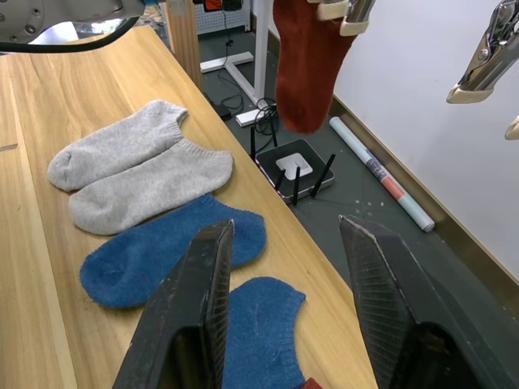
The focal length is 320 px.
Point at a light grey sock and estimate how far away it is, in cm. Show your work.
Location: (143, 135)
Edge pixels: (51, 182), (186, 111)
Span in the image = sqrt((186 - 51)^2 + (182 - 111)^2) = 153 px
True span: about 18.8 cm
Distance from the camera = focal length * true span / span in the image = 320 * 18.8 / 153 = 39.3 cm
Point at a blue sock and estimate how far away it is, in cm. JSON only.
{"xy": [122, 275], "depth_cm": 29.2}
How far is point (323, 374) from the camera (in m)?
0.26
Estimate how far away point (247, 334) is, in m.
0.27
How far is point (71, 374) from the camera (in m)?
0.25
